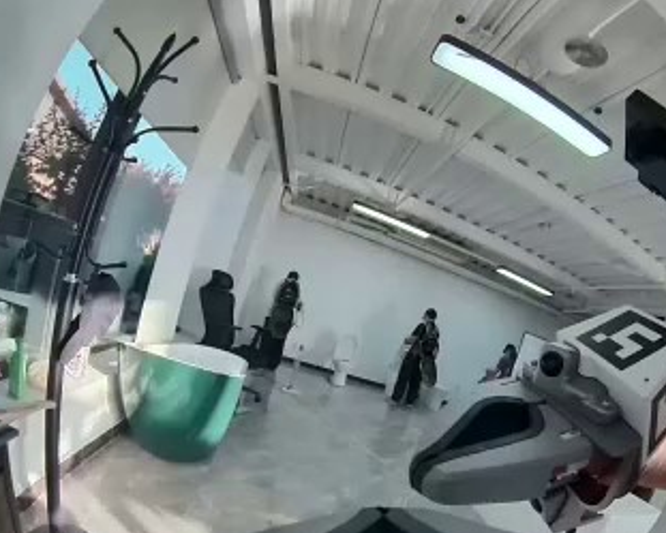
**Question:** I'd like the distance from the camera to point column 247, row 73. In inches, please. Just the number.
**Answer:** 95.0

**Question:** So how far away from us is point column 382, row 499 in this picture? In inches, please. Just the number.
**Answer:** 66.0

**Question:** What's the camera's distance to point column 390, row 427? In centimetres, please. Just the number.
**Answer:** 315.1

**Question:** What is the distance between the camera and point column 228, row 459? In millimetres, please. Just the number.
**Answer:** 1764

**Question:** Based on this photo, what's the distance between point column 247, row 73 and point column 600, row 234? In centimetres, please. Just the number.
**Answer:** 331.5

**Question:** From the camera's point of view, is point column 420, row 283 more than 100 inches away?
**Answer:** Yes.

